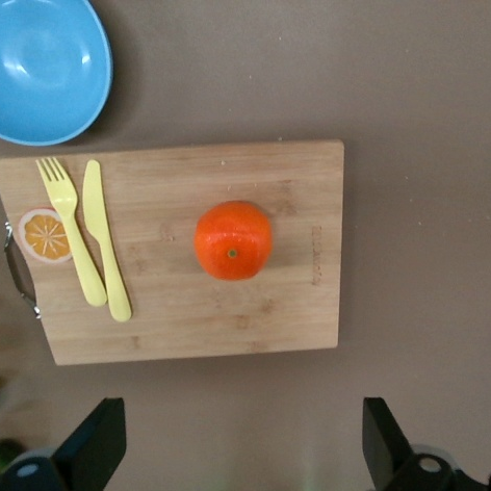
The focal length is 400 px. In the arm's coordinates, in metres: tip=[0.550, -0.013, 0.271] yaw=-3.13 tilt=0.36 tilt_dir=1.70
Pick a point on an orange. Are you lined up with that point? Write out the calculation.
Orange: pixel (233, 233)
Spot straight below the gripper: (247, 219)
Error right in the image ≈ -0.012 m
Error up in the image ≈ -0.009 m
Image right, in the arm's axes = (cos(yaw), sin(yaw)) = (cos(-3.13), sin(-3.13)) = (-1.000, -0.012)
Image up, in the arm's axes = (-sin(yaw), cos(yaw)) = (0.012, -1.000)
Move = error right * image right + error up * image up = -0.012 * (-1.000, -0.012) + (-0.009) * (0.012, -1.000) = (0.012, 0.009) m
Goal = tip + move = (0.550, -0.013) + (0.012, 0.009) = (0.562, -0.004) m
Length of the move = sqrt(0.012^2 + 0.009^2) = 0.015 m
Lined up (within 0.02 m)? 0.015 < 0.02, so yes
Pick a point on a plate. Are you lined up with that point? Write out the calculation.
Plate: pixel (23, 67)
Spot straight below the gripper: (247, 219)
Error right in the image ≈ -0.184 m
Error up in the image ≈ 0.128 m
Image right, in the arm's axes = (cos(yaw), sin(yaw)) = (cos(-3.13), sin(-3.13)) = (-1.000, -0.012)
Image up, in the arm's axes = (-sin(yaw), cos(yaw)) = (0.012, -1.000)
Move = error right * image right + error up * image up = -0.184 * (-1.000, -0.012) + 0.128 * (0.012, -1.000) = (0.186, -0.126) m
Goal = tip + move = (0.550, -0.013) + (0.186, -0.126) = (0.736, -0.139) m
Length of the move = sqrt(0.186^2 + (-0.126)^2) = 0.225 m
Lined up (within 0.02 m)? 0.225 >= 0.02, so no
